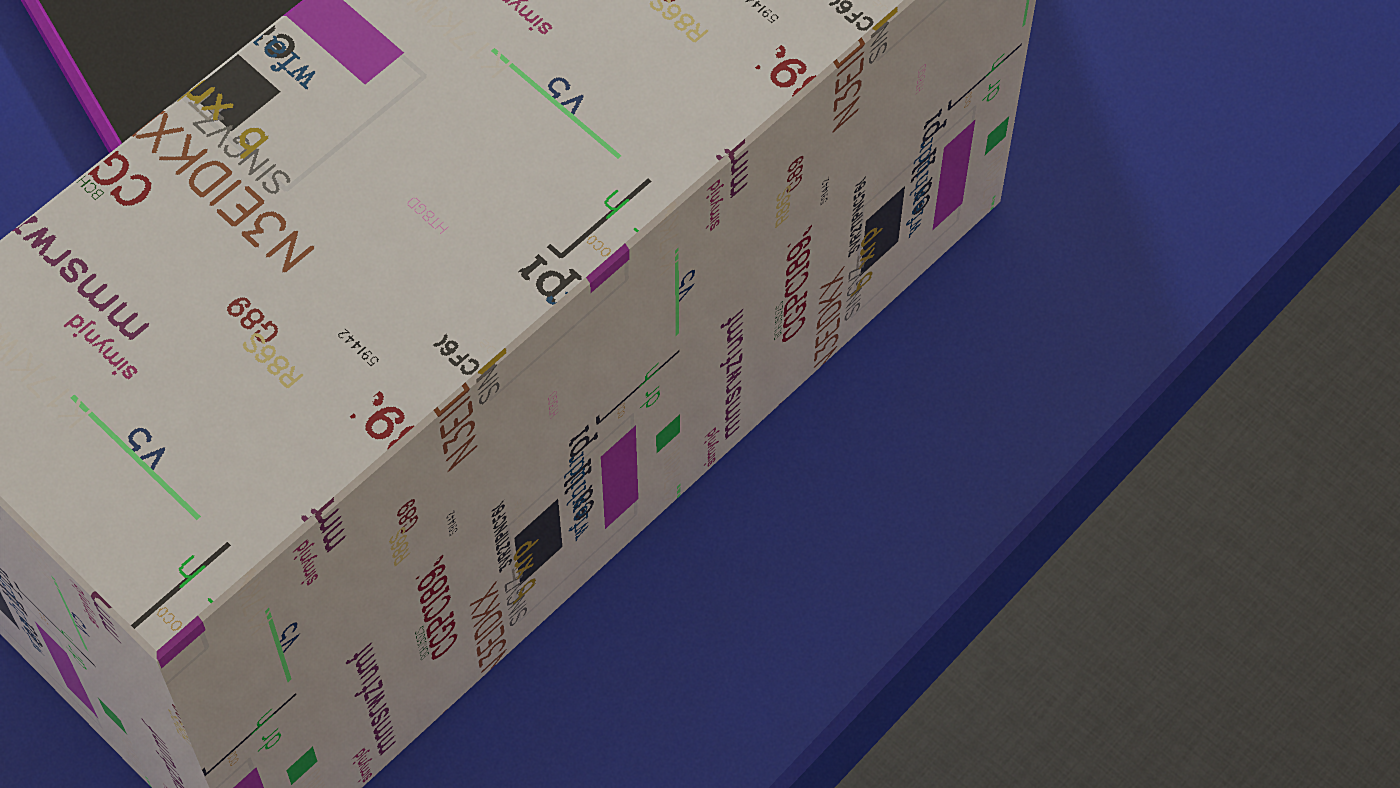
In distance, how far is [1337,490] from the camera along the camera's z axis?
1.256 m

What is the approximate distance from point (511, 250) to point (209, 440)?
0.049 meters

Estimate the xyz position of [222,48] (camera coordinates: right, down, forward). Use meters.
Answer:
(-0.084, -0.061, 0.530)

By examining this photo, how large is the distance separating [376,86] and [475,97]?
0.014m

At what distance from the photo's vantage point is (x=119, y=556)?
15.39 inches

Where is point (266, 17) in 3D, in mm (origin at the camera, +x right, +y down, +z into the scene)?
(-77, -67, 533)

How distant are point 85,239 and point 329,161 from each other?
0.035m

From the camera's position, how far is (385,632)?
43.9cm

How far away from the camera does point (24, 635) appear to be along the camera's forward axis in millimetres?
466

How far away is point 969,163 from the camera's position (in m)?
0.499

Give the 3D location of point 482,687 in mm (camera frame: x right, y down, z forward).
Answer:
(-35, 47, 484)

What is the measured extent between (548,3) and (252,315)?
0.210ft

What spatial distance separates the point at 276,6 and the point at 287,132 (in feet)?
0.393

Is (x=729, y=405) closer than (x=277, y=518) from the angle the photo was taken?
No

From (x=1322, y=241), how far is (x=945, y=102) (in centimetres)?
10.0

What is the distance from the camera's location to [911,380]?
1.673 feet

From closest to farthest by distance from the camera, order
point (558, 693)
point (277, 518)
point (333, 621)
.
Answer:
point (277, 518) < point (333, 621) < point (558, 693)

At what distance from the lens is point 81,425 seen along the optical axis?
400mm

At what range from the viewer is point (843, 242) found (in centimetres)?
47.7

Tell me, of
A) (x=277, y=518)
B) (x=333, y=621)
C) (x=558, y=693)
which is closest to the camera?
(x=277, y=518)

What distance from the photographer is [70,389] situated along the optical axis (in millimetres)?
402

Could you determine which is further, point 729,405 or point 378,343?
point 729,405
